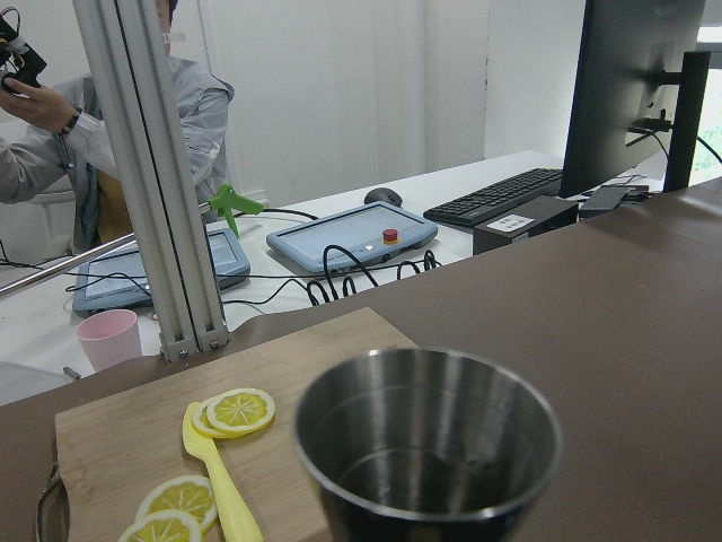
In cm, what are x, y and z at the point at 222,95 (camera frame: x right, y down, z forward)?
(-34.0, -43.8, 128.7)

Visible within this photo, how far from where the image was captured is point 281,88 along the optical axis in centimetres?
249.6

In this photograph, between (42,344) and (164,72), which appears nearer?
(164,72)

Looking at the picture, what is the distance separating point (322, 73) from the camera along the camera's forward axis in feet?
8.407

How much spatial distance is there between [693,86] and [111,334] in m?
1.000

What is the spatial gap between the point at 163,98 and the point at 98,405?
0.922 feet

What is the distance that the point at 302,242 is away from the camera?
1043 mm

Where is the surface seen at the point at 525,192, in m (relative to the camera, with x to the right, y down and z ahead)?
(0.375, -0.187, 1.203)

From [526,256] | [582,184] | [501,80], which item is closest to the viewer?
[526,256]

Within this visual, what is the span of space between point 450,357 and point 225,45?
241.0 centimetres

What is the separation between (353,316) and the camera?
59.3 cm

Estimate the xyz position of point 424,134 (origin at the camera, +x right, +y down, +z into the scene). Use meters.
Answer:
(0.308, -0.679, 2.563)

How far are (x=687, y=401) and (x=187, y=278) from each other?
476 millimetres

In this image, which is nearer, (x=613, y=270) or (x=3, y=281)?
(x=613, y=270)

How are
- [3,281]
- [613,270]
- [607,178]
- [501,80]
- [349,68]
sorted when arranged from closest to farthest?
[613,270], [607,178], [3,281], [501,80], [349,68]

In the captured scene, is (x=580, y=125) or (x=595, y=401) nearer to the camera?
(x=595, y=401)

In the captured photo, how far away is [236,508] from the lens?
355mm

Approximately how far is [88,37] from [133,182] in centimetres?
12.1

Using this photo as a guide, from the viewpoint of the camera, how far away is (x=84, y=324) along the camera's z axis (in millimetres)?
694

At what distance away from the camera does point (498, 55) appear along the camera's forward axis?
212.6 cm

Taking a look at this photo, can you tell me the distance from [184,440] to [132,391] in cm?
10.9

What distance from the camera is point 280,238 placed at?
106.0cm

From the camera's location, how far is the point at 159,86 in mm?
455
